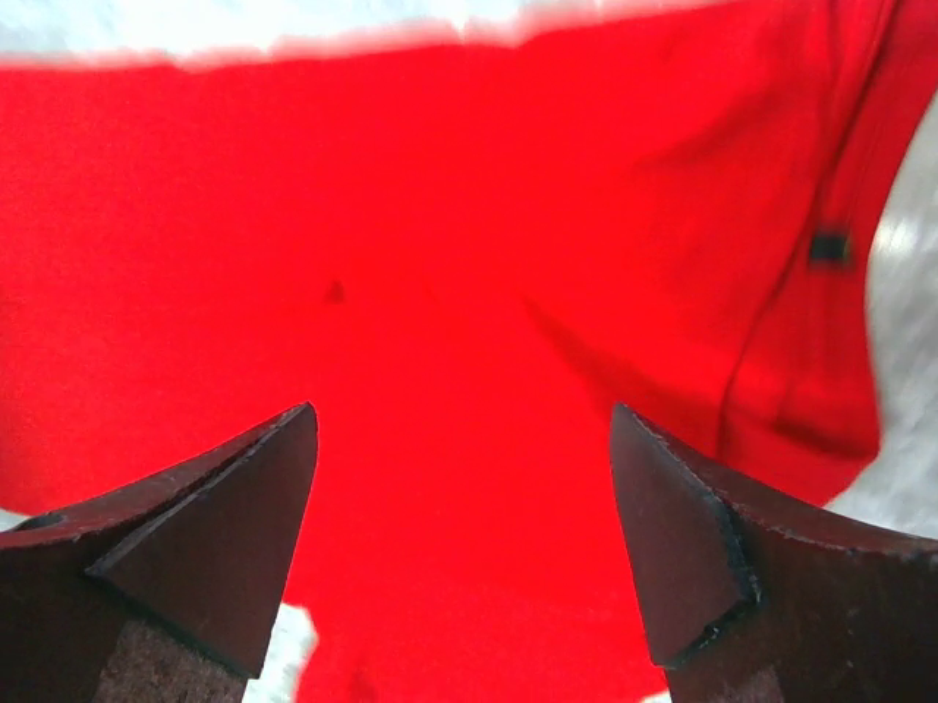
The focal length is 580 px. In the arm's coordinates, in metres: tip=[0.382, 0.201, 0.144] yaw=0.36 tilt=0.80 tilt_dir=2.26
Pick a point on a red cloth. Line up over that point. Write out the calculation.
Red cloth: pixel (466, 248)
Spot straight below the gripper: (560, 355)
Gap right in the picture ≈ -0.045 m
Gap up in the picture ≈ 0.050 m
Picture right, in the arm's axes = (cos(yaw), sin(yaw)) = (cos(0.36), sin(0.36)) = (0.936, 0.352)
Picture up, in the arm's axes = (-sin(yaw), cos(yaw)) = (-0.352, 0.936)
Move = gap right · picture right + gap up · picture up = -0.045 · (0.936, 0.352) + 0.050 · (-0.352, 0.936) = (-0.060, 0.031) m
New position = tip + move = (0.382, 0.201) + (-0.060, 0.031) = (0.322, 0.232) m
Length of the move = √((-0.060)² + 0.031²) = 0.068 m
Lined up to begin with (within 0.02 m)? 0.068 ≥ 0.02, so no
